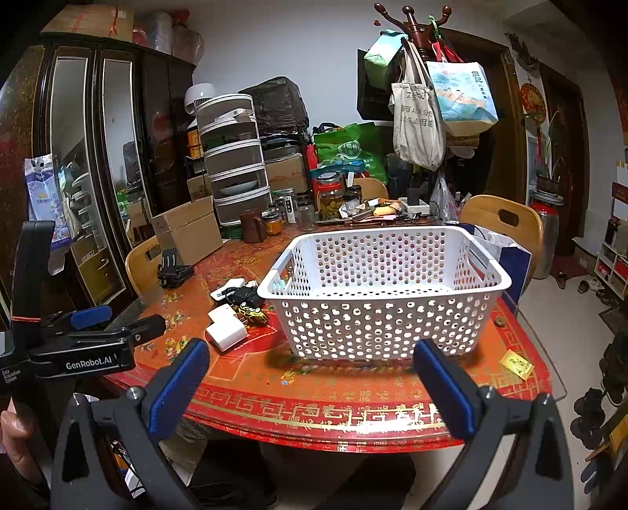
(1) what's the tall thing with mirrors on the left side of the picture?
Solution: it's a dark cabinet with mirrored panels, probably a wardrobe.
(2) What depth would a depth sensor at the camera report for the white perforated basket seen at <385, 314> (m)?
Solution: around 0.250 m
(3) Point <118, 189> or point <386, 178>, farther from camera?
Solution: point <118, 189>
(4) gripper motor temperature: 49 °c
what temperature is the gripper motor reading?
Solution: 49 °c
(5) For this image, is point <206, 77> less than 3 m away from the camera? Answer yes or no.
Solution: yes
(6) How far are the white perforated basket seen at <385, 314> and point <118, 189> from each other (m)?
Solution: around 2.382 m
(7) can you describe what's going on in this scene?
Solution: it's a cluttered room with a white plastic basket sitting on a table with a red patterned cover. jars, boxes and other odds and ends are piled up at the back of the table, and bags hang from a wooden rack behind it. black gripper arms with blue pads reach in from the bottom of the view.
